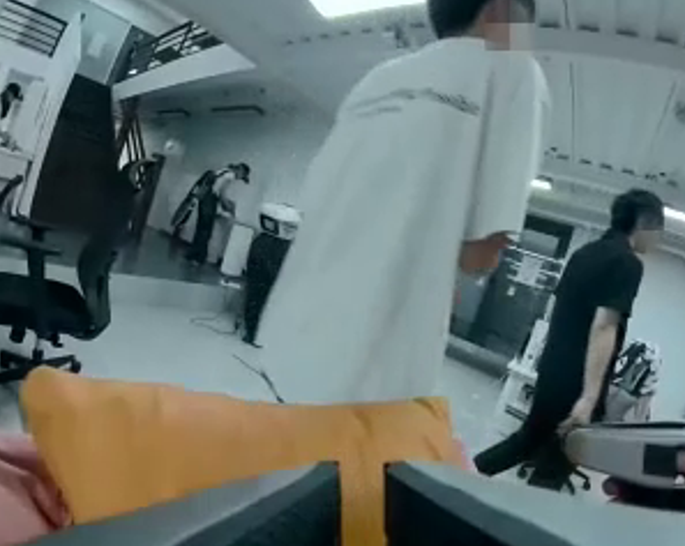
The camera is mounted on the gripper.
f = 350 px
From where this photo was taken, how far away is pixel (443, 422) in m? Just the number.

0.34

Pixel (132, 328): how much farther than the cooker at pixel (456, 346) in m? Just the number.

no cooker in this image

